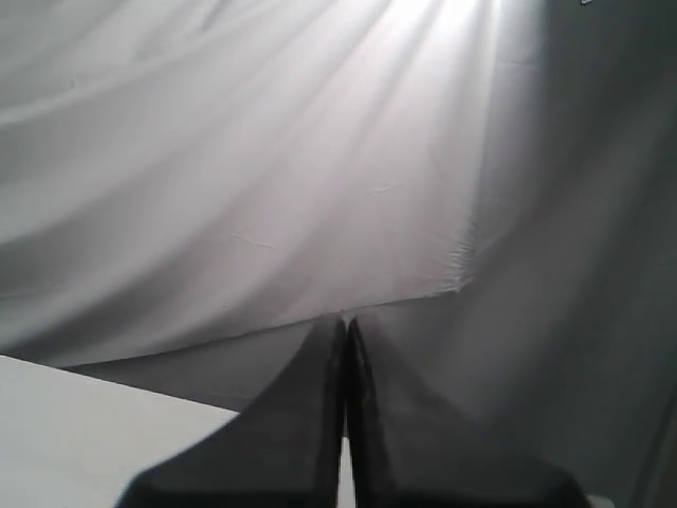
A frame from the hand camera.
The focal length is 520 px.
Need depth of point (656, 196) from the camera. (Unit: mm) 956 millimetres
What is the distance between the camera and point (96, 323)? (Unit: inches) 47 inches
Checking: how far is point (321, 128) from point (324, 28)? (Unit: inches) 8 inches
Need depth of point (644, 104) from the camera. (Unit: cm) 95 centimetres
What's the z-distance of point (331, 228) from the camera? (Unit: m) 1.09 metres
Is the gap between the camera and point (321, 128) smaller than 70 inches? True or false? True
